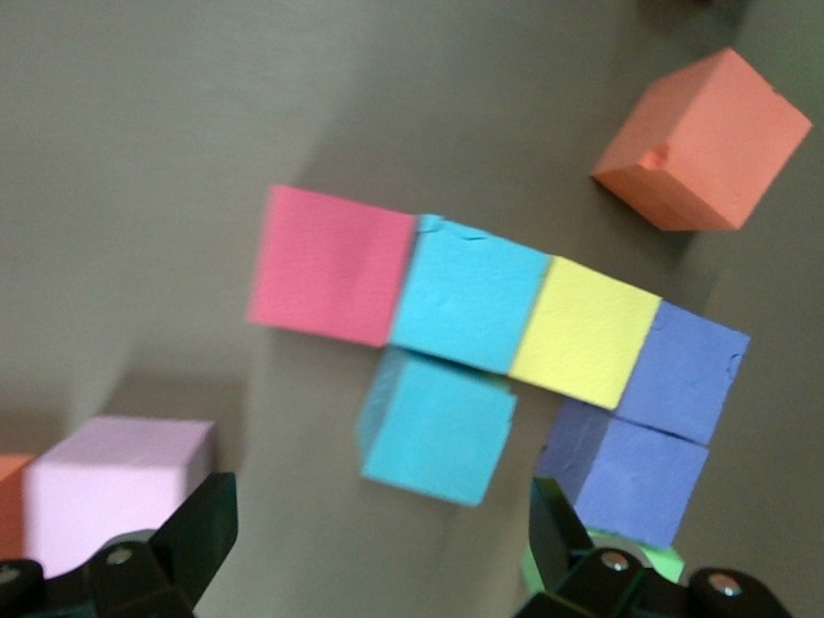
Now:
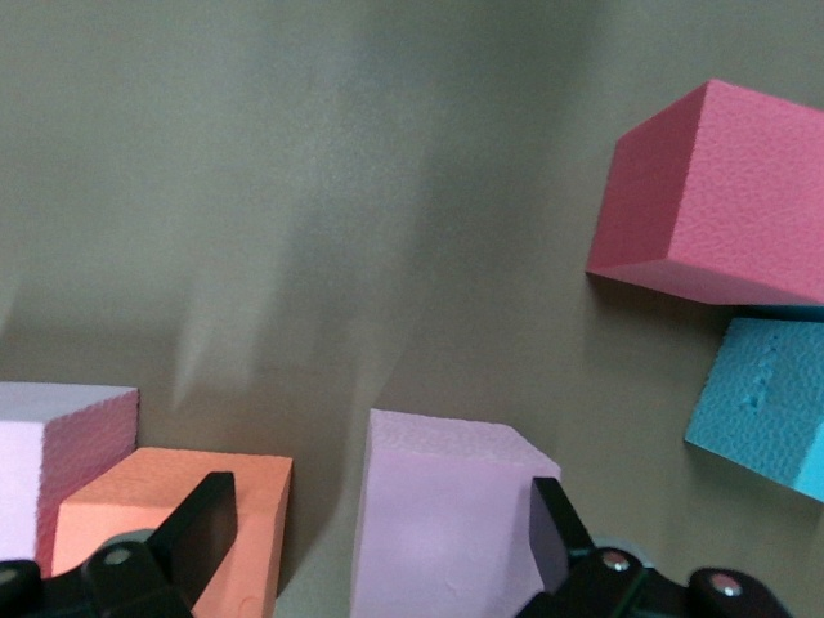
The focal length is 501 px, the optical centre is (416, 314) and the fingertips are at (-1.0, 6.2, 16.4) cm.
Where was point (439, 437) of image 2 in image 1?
[119, 443]
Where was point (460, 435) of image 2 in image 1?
[141, 440]
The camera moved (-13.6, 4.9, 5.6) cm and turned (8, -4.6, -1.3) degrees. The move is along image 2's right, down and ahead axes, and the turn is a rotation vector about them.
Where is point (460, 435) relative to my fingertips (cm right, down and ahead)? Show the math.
Match in image 1: (141, 440)
Lens distortion: small
Corrected for the turn = (141, 440) rotated by (-8, 4.6, 1.3) degrees = (177, 505)
Shift in x = 177 - 460 = -283 px
Pixels from centre = 177 - 416 = -239 px
Depth = (focal length * move right - pixels from centre * move ahead) / shift = (501 * (-13.6) - (-239) * 5.6) / (-283) = (-6813.6 - (-1338.4)) / (-283) = -5475.2 / (-283) = 19.3 cm
Right of the camera = (x - centre x) * depth / focal length = (460 - 416) * 19.3 / 501 = 1.7 cm
Down from the camera = (y - centre y) * depth / focal length = (435 - 314) * 19.3 / 501 = 4.7 cm
From the fingertips = (right, down, depth) - fingertips = (1.7, 4.7, 19.3) - (-1.0, 6.2, 16.4) = (2.7, -1.5, 2.9) cm
Between the fingers? no
